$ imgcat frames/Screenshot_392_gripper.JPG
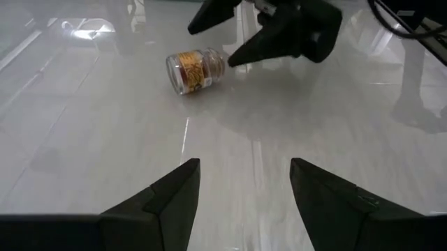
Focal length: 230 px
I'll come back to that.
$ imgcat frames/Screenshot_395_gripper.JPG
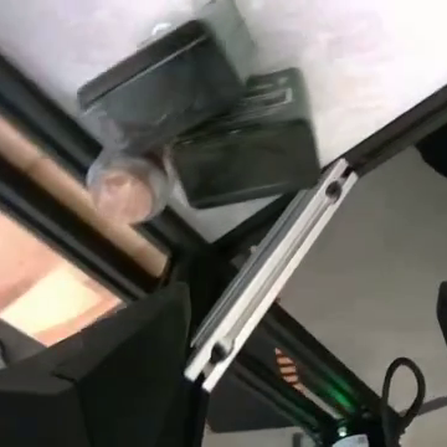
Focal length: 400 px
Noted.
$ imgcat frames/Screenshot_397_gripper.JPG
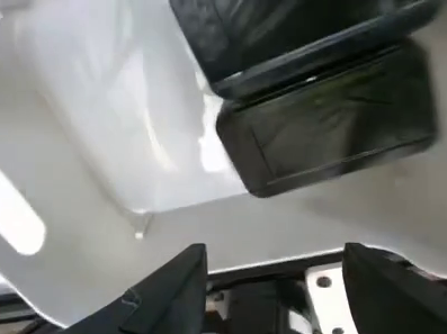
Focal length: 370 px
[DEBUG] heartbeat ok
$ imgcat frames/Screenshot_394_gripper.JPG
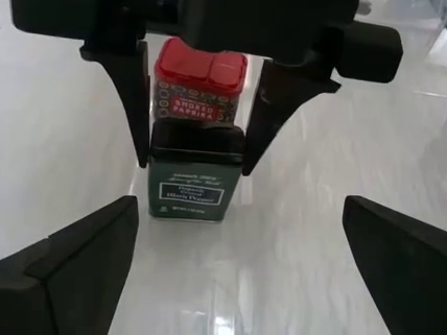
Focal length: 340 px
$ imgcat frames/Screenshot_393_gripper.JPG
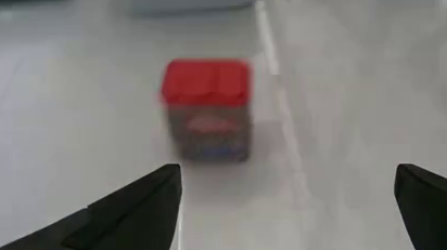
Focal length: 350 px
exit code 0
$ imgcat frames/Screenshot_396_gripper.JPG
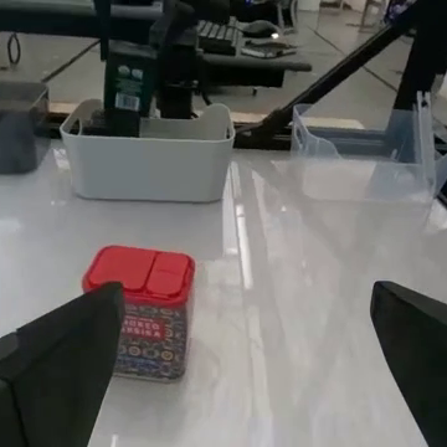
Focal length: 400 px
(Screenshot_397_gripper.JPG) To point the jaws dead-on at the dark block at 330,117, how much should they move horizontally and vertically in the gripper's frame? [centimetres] right by 1.2 centimeters, up by 4.2 centimeters
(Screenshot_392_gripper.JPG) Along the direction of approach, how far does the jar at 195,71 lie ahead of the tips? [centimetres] 13.9 centimeters
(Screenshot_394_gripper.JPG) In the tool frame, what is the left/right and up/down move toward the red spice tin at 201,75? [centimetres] left by 1.8 centimeters, up by 2.4 centimeters
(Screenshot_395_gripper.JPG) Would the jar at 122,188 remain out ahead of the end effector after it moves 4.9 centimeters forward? yes
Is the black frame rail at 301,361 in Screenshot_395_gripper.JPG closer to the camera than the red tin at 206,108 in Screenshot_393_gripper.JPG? no
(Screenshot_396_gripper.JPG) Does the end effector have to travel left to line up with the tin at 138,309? yes
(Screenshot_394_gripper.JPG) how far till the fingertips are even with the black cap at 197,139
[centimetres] 9.4 centimeters
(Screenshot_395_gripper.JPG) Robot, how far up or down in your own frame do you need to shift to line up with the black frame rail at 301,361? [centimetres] down by 16.5 centimeters
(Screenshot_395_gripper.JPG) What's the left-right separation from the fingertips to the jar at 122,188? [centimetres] left by 8.4 centimeters
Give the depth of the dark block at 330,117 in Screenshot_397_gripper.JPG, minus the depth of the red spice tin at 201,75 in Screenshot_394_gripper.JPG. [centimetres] -13.7 centimeters
